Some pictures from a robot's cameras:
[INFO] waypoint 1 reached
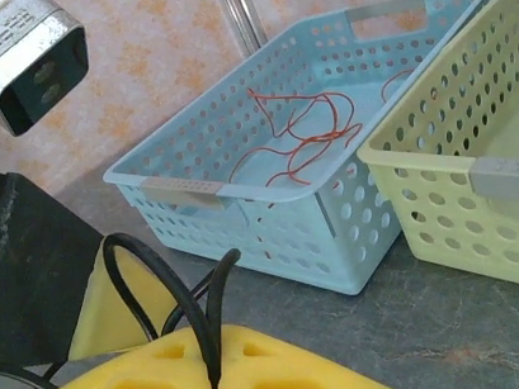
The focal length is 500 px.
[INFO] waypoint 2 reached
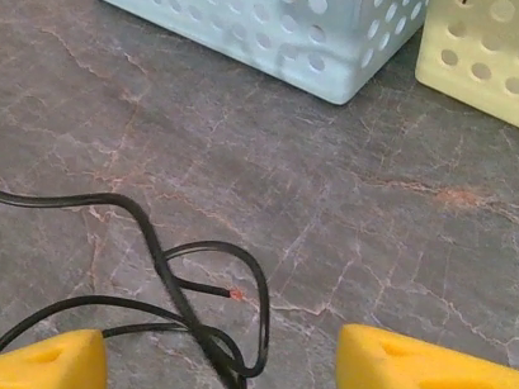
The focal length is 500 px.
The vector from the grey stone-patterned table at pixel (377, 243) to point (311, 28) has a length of 0.09 m.
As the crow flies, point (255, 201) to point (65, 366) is 0.14 m.
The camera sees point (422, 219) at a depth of 0.20 m.
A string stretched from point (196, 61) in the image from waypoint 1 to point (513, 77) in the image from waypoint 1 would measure 0.49 m.
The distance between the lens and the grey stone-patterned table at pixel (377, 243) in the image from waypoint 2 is 0.19 m.
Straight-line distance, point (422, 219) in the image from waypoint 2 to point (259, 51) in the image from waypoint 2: 0.11 m.
